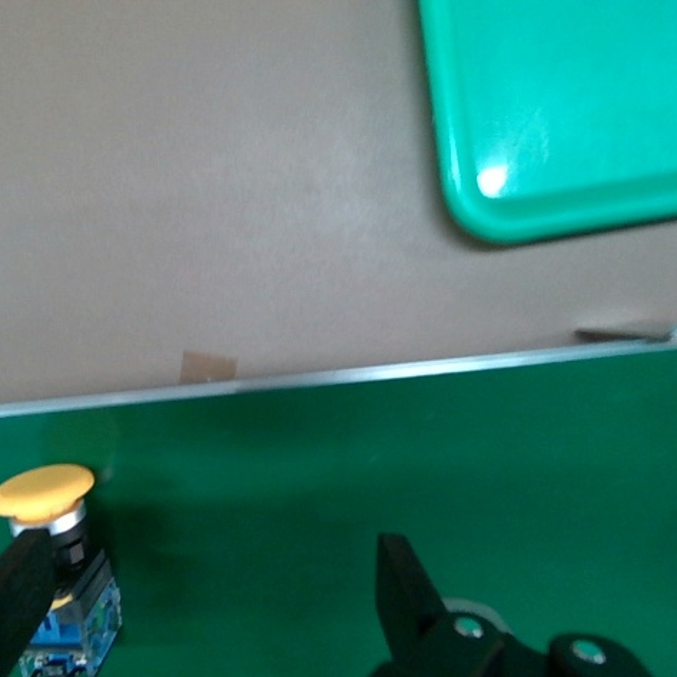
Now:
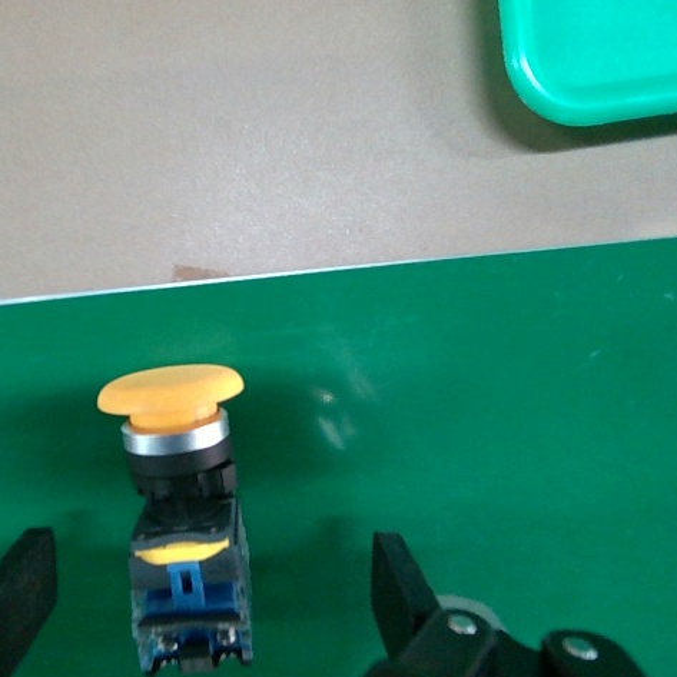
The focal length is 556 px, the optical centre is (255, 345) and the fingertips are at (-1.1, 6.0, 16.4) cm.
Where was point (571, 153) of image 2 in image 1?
[509, 254]
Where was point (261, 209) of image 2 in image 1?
[253, 306]
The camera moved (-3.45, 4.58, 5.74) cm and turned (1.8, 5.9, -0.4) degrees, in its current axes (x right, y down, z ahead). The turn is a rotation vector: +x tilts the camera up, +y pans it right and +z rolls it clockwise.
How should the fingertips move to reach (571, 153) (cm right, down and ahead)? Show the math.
Match in image 1: (509, 254)
Lens distortion: small
With the camera's turn undone = (509, 254) rotated by (-1.8, -5.9, 0.4) degrees = (442, 277)
Parallax in x = 442 - 571 = -129 px
Pixels from centre = 442 - 255 = 187 px
Depth = (focal length · move right - pixels from centre · move ahead) / parallax = (556 · (-3.45) - 187 · 5.74) / (-129) = (-1918.2 - 1073.38) / (-129) = -2991.58 / (-129) = 23.2 cm
Right of the camera ≈ 13.4 cm
Down from the camera ≈ -8.1 cm
Offset = (right, down, depth) - fingertips = (13.4, -8.1, 23.2) - (-1.1, 6.0, 16.4) = (14.5, -14.1, 6.8) cm
Between the fingers? no
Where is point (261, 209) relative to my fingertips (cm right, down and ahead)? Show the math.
Match in image 1: (253, 306)
Lens distortion: small
With the camera's turn undone = (253, 306) rotated by (-1.8, -5.9, 0.4) degrees = (196, 323)
Parallax in y = 323 - 209 = 114 px
Pixels from centre = 323 - 345 = -22 px
Depth = (focal length · move down - pixels from centre · move ahead) / parallax = (556 · 4.58 - (-22) · 5.74) / 114 = (2546.48 - (-126.28)) / 114 = 2672.76 / 114 = 23.4 cm
Right of the camera = (x - centre x) · depth / focal length = (261 - 255) · 23.4 / 556 = 0.3 cm
Down from the camera = (y - centre y) · depth / focal length = (209 - 345) · 23.4 / 556 = -5.7 cm
Offset = (right, down, depth) - fingertips = (0.3, -5.7, 23.4) - (-1.1, 6.0, 16.4) = (1.4, -11.7, 7.0) cm
Between the fingers? no
